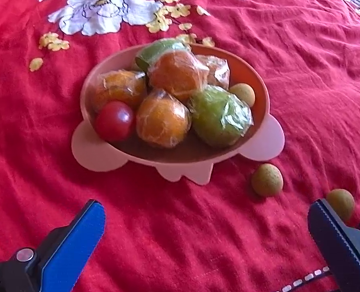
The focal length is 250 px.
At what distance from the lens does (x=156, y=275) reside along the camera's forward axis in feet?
0.46

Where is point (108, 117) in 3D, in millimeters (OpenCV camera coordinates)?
(-50, -20, 171)

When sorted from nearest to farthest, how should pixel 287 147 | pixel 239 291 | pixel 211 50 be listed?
pixel 239 291 < pixel 287 147 < pixel 211 50

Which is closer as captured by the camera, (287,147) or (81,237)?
(81,237)

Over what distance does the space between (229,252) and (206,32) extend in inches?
8.81

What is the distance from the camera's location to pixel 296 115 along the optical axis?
0.21 m

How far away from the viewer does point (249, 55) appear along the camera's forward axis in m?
0.25

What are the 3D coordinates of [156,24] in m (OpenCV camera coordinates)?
(-0.028, -0.136, 0.261)

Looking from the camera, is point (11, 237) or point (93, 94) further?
point (93, 94)

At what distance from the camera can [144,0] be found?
0.29 meters

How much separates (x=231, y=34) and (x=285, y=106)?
11.3 centimetres

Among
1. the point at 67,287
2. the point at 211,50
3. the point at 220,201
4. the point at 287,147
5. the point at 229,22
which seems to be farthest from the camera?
the point at 229,22

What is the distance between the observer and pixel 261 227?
0.16m

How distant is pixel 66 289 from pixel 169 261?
0.08 meters

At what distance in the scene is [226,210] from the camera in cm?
16.6

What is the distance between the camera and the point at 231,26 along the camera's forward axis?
0.897 feet

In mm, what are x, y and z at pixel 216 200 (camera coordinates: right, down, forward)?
(25, 38, 171)

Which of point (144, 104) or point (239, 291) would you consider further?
point (144, 104)

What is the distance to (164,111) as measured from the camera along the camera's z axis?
17.1cm

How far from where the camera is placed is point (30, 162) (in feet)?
0.56

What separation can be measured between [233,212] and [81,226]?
0.11m

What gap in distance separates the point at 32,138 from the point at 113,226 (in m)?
0.10

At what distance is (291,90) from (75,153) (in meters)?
0.20
